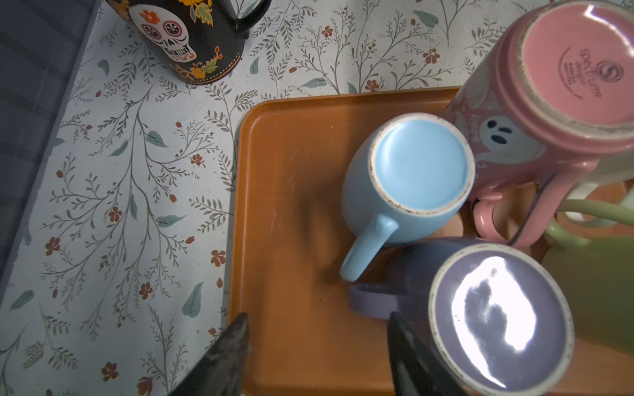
### Moving the purple mug seen at x=476, y=294 the greatest distance sideways to touch a side border, which border, left or right, would it touch? Format: JSON
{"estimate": "left"}

### Split the photo with one vertical cut so the purple mug seen at x=476, y=294 and the black mug seen at x=194, y=35 land in different parts: is the purple mug seen at x=476, y=294 in the right or left part? Format: JSON
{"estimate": "right"}

### If the gripper and the blue mug seen at x=408, y=183 were listed in the camera's left-to-right order, would the blue mug seen at x=408, y=183 come last? Format: JSON
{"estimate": "yes"}

### Would it be incorrect to say the black mug seen at x=194, y=35 sits farther from the lens than the blue mug seen at x=408, y=183? Format: JSON
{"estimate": "no"}

